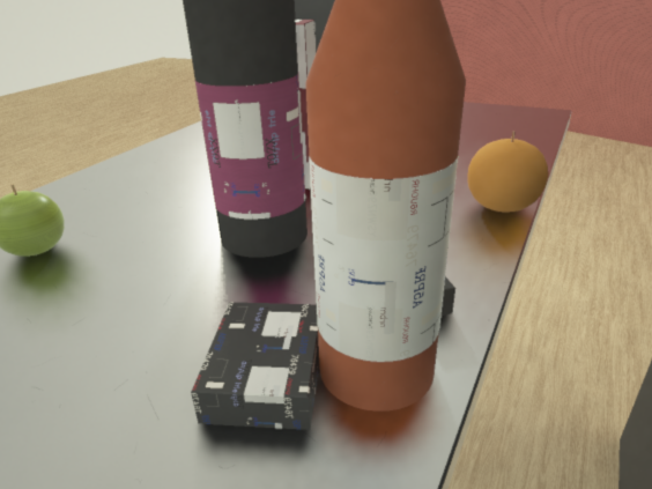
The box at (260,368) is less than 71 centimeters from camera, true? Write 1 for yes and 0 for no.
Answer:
1
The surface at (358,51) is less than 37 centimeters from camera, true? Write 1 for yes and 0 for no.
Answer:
1
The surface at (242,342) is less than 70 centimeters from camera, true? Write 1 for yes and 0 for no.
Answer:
1
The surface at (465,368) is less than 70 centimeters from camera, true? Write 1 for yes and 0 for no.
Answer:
1
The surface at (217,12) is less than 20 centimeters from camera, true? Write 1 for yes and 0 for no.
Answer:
0
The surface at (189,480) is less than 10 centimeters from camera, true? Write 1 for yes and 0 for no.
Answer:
0
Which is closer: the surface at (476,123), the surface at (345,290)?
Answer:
surface at (345,290)
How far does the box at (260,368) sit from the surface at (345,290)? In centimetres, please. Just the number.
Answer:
7.7
